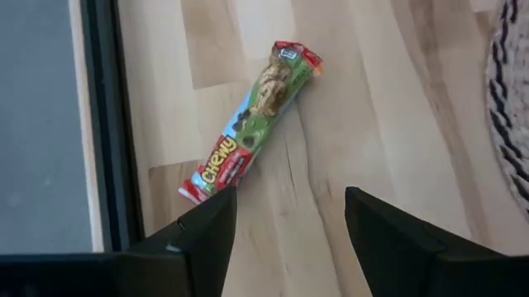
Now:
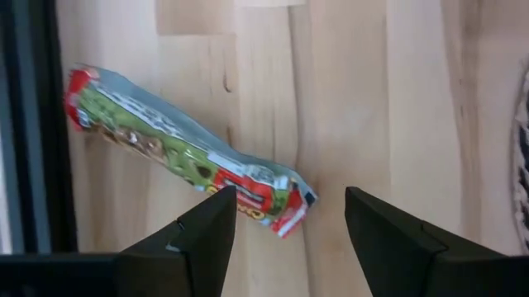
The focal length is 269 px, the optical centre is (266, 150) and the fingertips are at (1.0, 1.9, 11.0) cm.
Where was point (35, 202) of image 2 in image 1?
[119, 217]
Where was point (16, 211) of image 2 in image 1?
[107, 225]
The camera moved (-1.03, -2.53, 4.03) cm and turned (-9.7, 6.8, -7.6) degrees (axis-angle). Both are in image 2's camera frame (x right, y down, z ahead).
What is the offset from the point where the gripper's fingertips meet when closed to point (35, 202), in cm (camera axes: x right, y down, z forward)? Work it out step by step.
Match in image 1: (119, 217)
Lens distortion: small
Corrected for the turn = (119, 217) rotated by (9.7, -6.8, 7.6) degrees = (73, 150)
Disparity in y = 150 − 202 = -52 px
Pixels from centre = 150 − 150 = 0 px
Depth = (focal length × move down − pixels from centre × move ahead) / disparity = (269 × (-2.53) − 0 × 4.03) / (-52) = (-680.57 − 0) / (-52) = -680.57 / (-52) = 13.1 cm
Right of the camera ≈ -11.4 cm
Down from the camera ≈ 2.6 cm
Offset = (right, down, depth) − fingertips = (-11.4, 2.6, 13.1) − (1.0, 1.9, 11.0) = (-12.4, 0.7, 2.1) cm
Would the fingertips close on that exact spot? no
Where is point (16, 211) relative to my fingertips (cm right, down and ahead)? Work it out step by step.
Match in image 1: (107, 225)
Lens distortion: small
Corrected for the turn = (107, 225) rotated by (9.7, -6.8, 7.6) degrees = (59, 157)
Disparity in y = 157 − 211 = -54 px
Pixels from centre = 157 − 150 = 7 px
Depth = (focal length × move down − pixels from centre × move ahead) / disparity = (269 × (-2.53) − 7 × 4.03) / (-54) = (-680.57 − 28.21) / (-54) = -708.78 / (-54) = 13.1 cm
Right of the camera ≈ -12.4 cm
Down from the camera ≈ 3.0 cm
Offset = (right, down, depth) − fingertips = (-12.4, 3.0, 13.1) − (1.0, 1.9, 11.0) = (-13.4, 1.1, 2.1) cm
Would the fingertips close on that exact spot? no
